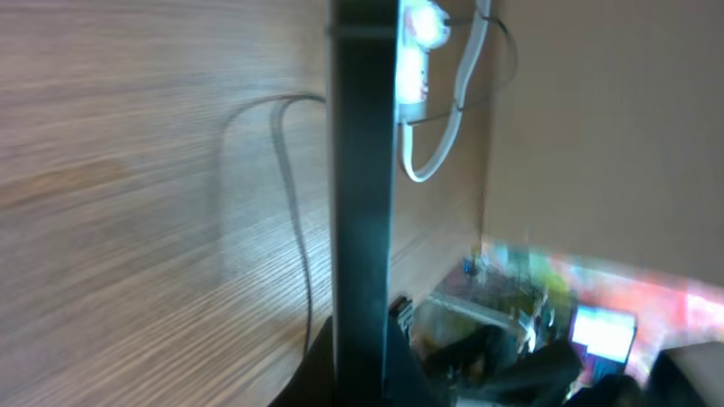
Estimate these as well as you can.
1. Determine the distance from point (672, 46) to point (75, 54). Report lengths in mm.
827mm
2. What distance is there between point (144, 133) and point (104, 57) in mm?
53mm
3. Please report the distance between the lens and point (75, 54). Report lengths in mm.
223mm
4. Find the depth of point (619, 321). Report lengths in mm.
2114mm
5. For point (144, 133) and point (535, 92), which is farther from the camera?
point (535, 92)
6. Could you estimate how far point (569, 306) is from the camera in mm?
2218mm
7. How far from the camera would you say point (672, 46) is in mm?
618mm
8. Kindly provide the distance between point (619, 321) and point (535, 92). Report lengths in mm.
1985mm
